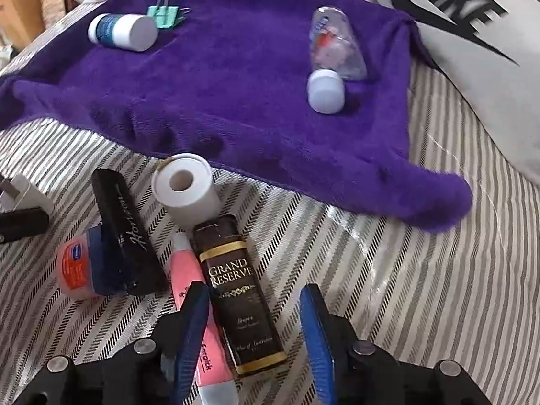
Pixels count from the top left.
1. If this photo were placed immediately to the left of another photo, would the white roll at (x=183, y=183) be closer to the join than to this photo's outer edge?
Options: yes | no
no
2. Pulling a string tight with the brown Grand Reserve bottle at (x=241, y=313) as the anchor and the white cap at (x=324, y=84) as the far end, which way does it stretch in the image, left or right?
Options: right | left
right
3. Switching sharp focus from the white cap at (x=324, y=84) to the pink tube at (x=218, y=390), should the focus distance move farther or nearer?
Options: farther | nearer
nearer
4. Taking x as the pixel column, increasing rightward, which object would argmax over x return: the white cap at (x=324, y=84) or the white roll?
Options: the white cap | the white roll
the white cap
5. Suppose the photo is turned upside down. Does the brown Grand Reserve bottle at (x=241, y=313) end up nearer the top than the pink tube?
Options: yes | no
no
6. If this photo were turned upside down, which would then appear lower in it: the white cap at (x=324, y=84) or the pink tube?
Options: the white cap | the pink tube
the white cap
